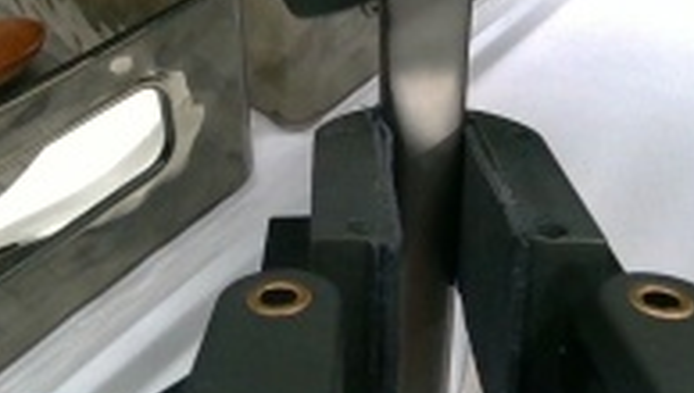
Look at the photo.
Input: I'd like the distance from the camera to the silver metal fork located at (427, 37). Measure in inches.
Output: 3.7 inches
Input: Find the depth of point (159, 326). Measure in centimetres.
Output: 21.3 centimetres
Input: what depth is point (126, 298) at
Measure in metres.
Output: 0.219 metres
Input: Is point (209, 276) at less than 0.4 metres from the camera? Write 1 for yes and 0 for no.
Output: 1
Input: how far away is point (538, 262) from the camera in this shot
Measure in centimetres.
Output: 6.6 centimetres
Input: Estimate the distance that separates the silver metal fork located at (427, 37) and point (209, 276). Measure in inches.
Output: 5.7 inches
